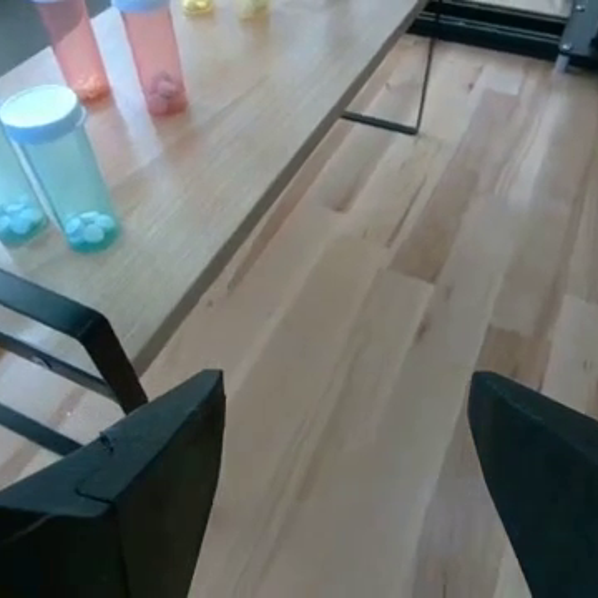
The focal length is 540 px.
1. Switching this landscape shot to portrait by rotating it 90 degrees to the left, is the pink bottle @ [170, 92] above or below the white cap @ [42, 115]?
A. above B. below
A.
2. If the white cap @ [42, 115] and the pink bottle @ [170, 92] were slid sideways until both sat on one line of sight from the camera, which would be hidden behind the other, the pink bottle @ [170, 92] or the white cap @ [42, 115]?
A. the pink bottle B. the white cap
A.
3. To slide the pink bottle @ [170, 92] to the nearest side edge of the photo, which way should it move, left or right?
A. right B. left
B.
